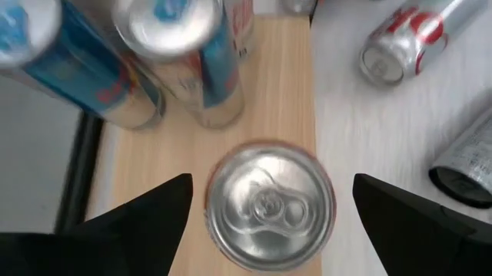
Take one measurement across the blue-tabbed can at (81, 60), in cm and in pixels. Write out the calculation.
Physical size ≈ 4.4 cm
Endpoints: (62, 97), (96, 32)
Apparent size = √((96 - 62)² + (97 - 32)²) = 73 px
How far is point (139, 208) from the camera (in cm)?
7.1
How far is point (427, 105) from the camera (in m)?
0.280
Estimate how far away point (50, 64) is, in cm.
12.2
